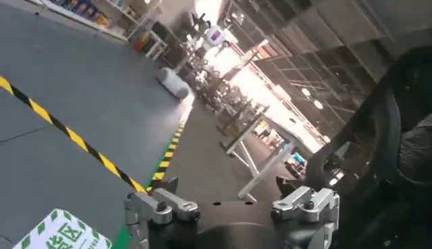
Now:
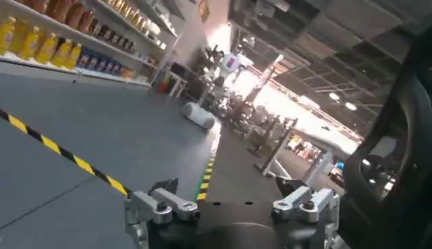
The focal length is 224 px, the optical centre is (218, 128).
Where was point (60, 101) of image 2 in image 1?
[17, 33]
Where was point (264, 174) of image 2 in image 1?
[228, 153]
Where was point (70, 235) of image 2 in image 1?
[18, 182]
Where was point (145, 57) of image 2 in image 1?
[125, 7]
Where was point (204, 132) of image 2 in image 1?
[176, 102]
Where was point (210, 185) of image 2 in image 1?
[175, 155]
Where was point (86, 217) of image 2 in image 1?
[38, 167]
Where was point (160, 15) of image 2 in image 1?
out of view
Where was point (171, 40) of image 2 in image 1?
out of view
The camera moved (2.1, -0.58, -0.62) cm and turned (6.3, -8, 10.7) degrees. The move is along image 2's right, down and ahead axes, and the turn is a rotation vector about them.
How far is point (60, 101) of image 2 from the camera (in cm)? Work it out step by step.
Same point in image 1: (17, 33)
Lens distortion: small
Corrected for the turn = (17, 33) rotated by (-6.3, 8, -10.7) degrees = (62, 100)
Parallax in x = 62 - 60 = 2 px, too small to triangulate
Depth ≈ 157.8 cm
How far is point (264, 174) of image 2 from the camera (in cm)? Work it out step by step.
Same point in image 1: (228, 153)
Lens distortion: small
Corrected for the turn = (228, 153) rotated by (-6.3, 8, -10.7) degrees = (267, 174)
Parallax in x = 267 - 264 = 3 px, too small to triangulate
Depth ≈ 336.7 cm
